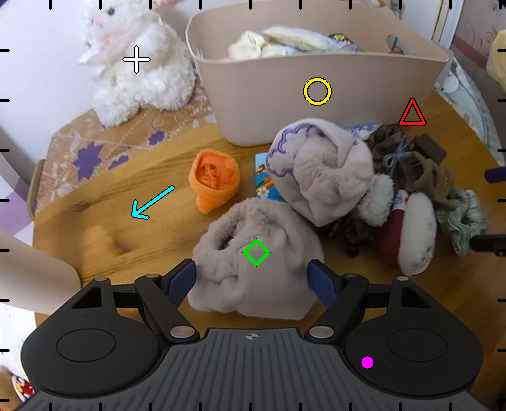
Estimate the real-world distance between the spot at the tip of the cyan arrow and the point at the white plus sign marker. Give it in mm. 194 millimetres
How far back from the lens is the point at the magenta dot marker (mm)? 45 millimetres
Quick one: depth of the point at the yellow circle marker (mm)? 186 millimetres
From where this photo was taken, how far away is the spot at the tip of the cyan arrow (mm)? 235 millimetres
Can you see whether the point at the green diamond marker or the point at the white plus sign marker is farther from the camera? The point at the white plus sign marker
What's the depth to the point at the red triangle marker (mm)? 234 millimetres
